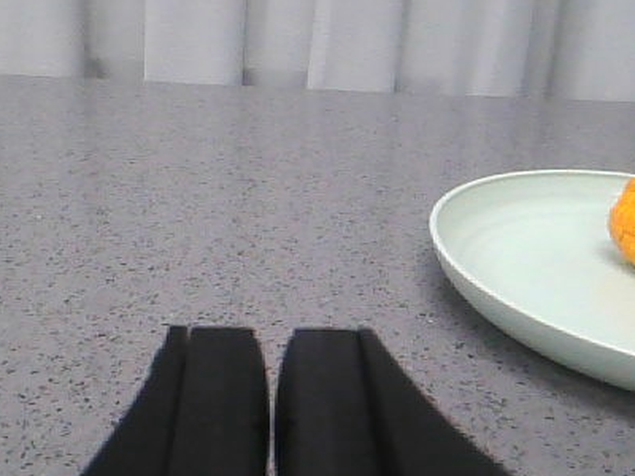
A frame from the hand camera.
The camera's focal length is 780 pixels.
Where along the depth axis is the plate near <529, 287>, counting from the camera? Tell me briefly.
Estimated at 13.7in.
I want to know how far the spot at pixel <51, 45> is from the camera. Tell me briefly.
Looks like 26.9in.
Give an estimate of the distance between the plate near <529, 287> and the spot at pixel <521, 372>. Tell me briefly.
Approximately 2.5in.
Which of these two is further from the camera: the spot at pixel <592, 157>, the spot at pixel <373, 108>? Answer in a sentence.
That would be the spot at pixel <373, 108>.
